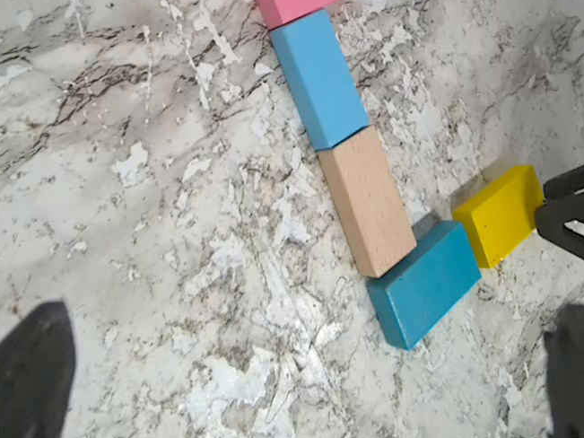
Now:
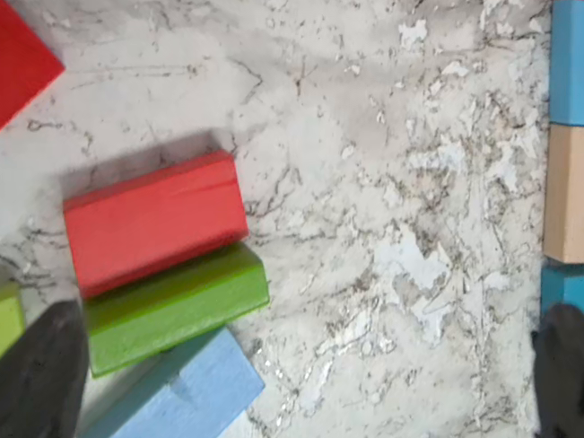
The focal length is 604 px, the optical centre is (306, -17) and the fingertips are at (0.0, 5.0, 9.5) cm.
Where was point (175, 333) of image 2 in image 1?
out of view
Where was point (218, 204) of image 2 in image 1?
out of view
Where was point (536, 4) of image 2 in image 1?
[254, 48]
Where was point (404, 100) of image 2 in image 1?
[153, 238]
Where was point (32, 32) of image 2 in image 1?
out of view
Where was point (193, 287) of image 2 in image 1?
out of view
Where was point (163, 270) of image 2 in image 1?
out of view
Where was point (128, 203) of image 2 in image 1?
out of view
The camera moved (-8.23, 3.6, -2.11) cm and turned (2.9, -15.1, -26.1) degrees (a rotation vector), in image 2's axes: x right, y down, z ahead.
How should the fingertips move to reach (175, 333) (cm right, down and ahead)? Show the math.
In image 1: out of view, so can't triangulate
Estimated depth ≈ 20.1 cm
Right of the camera ≈ -4.4 cm
Down from the camera ≈ 10.9 cm
Offset = (right, down, depth) - fingertips = (-4.4, 10.9, 20.1) - (0.0, 5.0, 9.5) = (-4.4, 5.9, 10.6) cm
Between the fingers? no
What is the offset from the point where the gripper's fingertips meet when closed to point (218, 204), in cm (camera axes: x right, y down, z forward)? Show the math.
In image 1: out of view, so can't triangulate
Estimated depth ≈ 22.3 cm
Right of the camera ≈ -3.3 cm
Down from the camera ≈ 7.6 cm
Offset = (right, down, depth) - fingertips = (-3.3, 7.6, 22.3) - (0.0, 5.0, 9.5) = (-3.3, 2.6, 12.8) cm
Between the fingers? no
